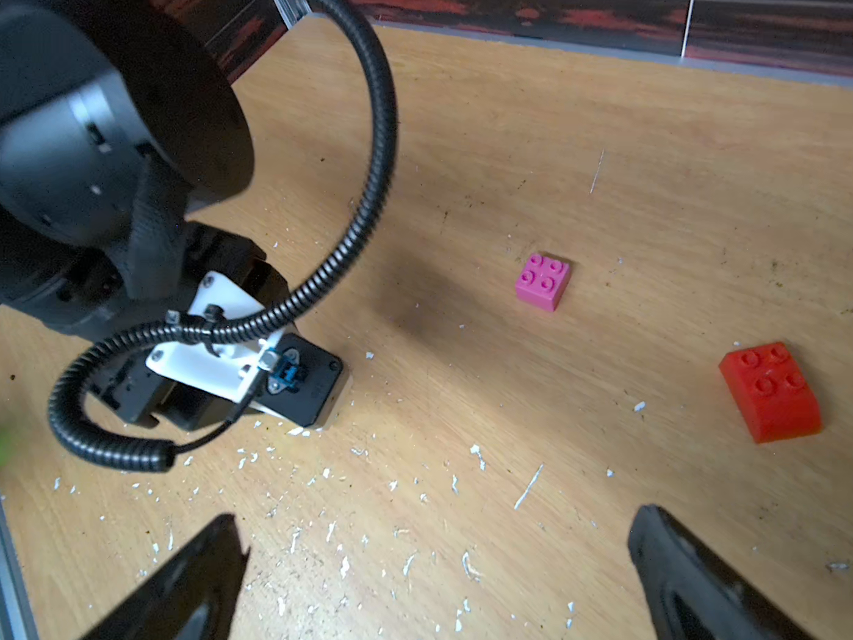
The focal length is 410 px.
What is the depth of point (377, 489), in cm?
29.2
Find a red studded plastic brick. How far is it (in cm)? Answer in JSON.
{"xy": [761, 372], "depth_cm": 23.9}
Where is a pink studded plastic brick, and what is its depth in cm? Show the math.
Position in the image: (542, 280)
Opposite edges: (521, 273), (564, 289)
Span in the image = sqrt((564 - 521)**2 + (289 - 273)**2) = 46 px
Actual span ~ 3.3 cm
Distance from the camera = focal length * actual span / span in the image = 410 * 3.3 / 46 = 29.4 cm
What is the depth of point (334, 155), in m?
0.50
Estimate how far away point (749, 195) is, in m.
0.32
